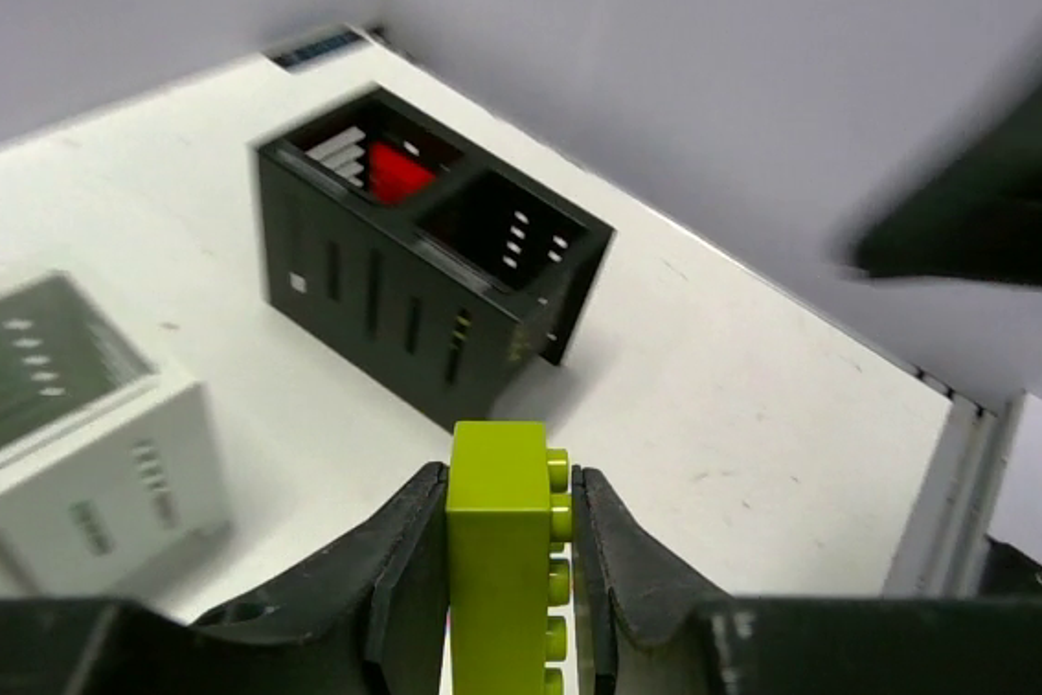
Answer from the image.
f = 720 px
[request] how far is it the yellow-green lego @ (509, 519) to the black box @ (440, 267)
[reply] 10.7 in
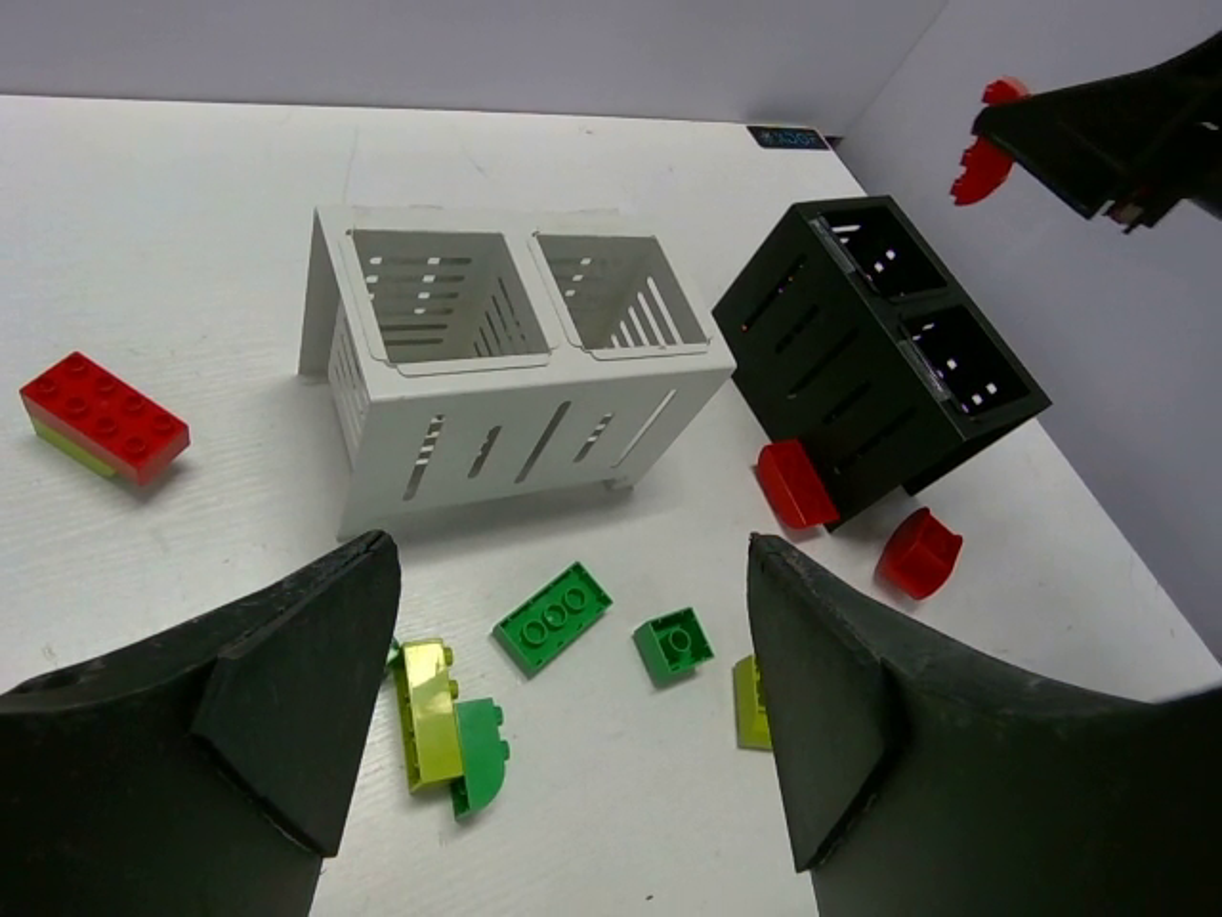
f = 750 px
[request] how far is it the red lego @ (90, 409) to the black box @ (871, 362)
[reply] 16.8 in
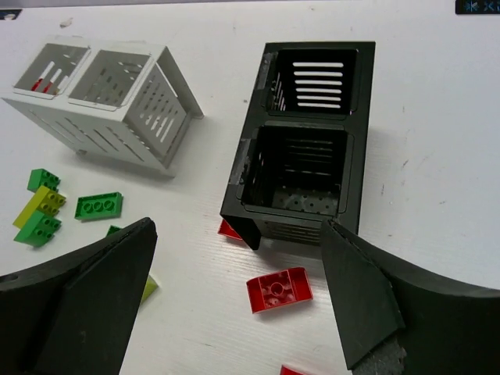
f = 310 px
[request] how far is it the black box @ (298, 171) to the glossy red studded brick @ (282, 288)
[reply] 5.0 in
